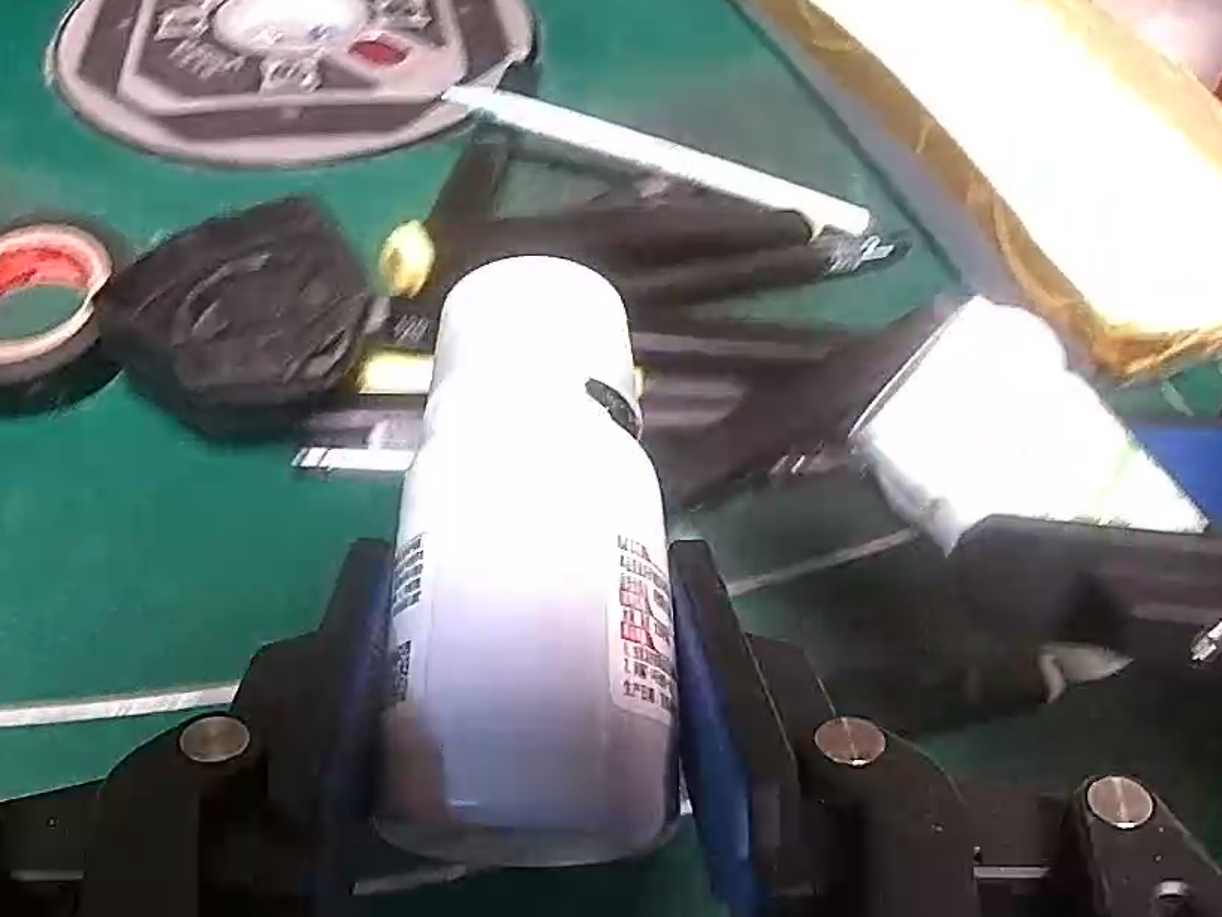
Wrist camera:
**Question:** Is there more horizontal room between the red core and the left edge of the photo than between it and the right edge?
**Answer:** No.

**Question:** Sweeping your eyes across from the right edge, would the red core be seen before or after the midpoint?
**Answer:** After.

